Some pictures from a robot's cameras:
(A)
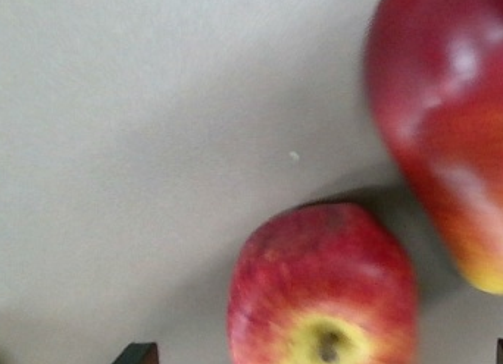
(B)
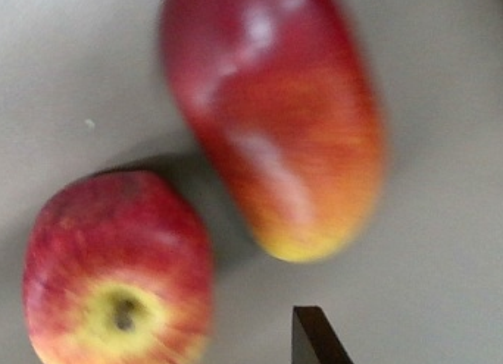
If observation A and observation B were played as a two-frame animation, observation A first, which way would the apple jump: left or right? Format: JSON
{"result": "left"}
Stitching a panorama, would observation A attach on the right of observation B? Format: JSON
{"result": "no"}
